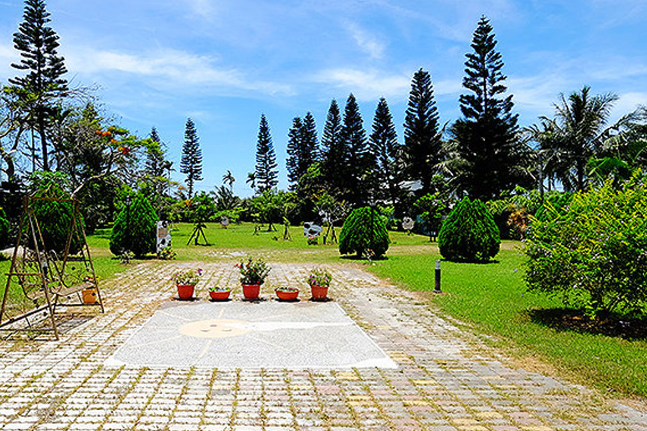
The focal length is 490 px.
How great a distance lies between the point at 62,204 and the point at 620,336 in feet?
48.9

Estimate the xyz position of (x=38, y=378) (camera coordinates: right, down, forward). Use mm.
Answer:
(-2761, 1576, 4416)

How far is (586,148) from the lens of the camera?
1402 inches

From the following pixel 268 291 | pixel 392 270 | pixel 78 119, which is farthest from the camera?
pixel 78 119

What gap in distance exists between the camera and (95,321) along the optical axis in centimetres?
707

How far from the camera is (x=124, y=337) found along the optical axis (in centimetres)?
618

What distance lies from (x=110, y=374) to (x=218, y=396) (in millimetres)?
1271

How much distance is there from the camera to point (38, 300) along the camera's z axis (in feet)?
24.8

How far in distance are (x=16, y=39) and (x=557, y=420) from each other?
31.8 metres

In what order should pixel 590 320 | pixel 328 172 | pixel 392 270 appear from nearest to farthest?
pixel 590 320, pixel 392 270, pixel 328 172

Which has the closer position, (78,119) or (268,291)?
(268,291)

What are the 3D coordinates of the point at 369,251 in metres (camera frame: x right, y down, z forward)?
(1.51, 1.26, 17.31)

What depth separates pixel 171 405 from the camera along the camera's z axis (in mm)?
3959

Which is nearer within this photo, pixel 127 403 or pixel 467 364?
pixel 127 403

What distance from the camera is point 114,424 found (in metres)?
3.49

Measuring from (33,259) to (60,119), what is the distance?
600 inches

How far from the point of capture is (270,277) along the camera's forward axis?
12515 millimetres

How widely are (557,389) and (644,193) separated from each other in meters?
3.66

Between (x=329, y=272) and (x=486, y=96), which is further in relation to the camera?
(x=486, y=96)

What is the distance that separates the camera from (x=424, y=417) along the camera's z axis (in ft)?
13.0

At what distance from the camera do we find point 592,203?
24.6ft

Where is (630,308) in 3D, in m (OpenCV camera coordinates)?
(3.94, 1.22, 6.98)

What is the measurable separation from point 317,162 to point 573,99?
73.1 feet
